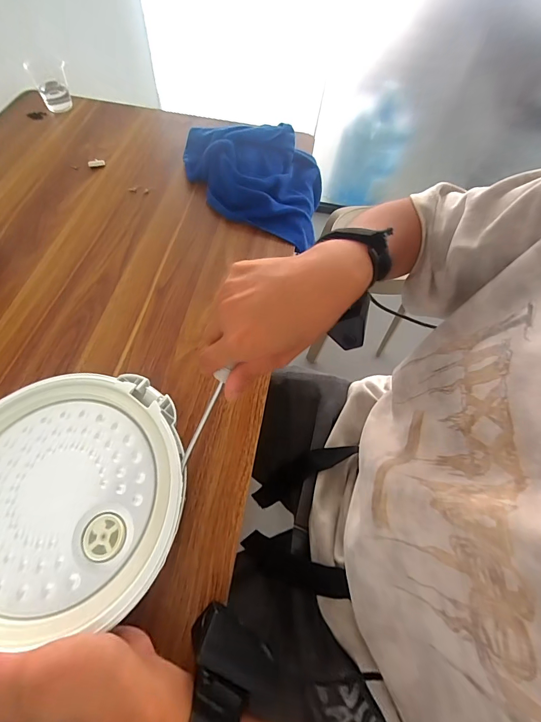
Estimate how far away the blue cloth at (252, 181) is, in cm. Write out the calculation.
Endpoints: (185, 175), (321, 175)
Real size ~ 21.5 cm
Size in pixels = 321 - 185 = 136 px
Focal length ~ 340 px
Distance = focal length * real size / size in pixels = 340 * 21.5 / 136 = 53.8 cm
